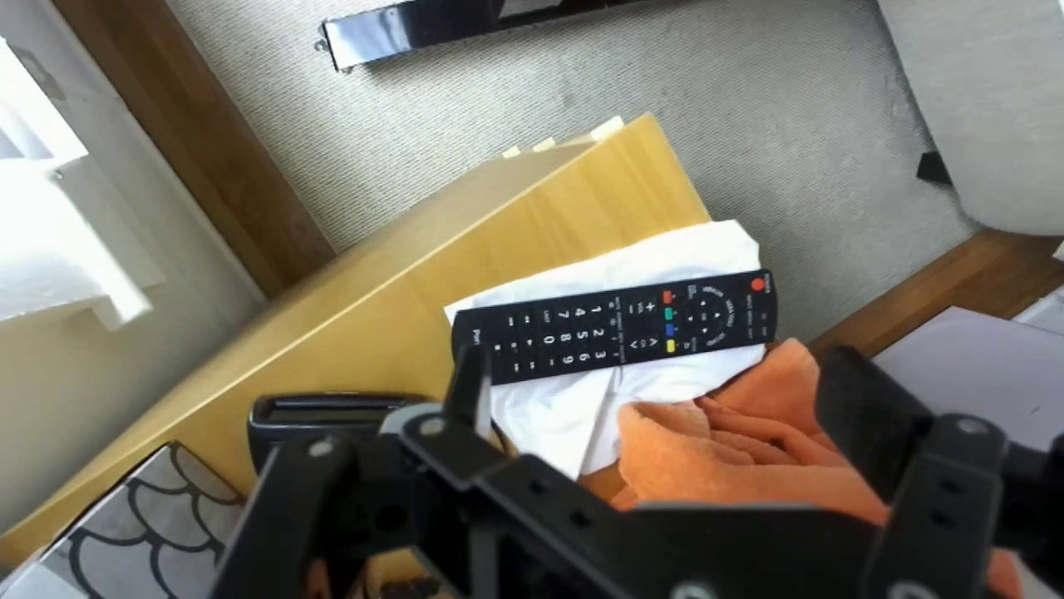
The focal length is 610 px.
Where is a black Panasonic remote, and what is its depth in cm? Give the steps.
Location: (603, 329)
Opposite edges: (610, 291), (619, 364)
Apparent size = √((619 − 610)² + (364 − 291)²) = 74 px
Real size ≈ 4.6 cm
Distance from the camera = focal length × real size ÷ apparent size = 610 × 4.6 ÷ 74 = 37.9 cm
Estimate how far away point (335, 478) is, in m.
0.099
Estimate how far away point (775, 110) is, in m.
1.221
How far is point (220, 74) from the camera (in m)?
1.039
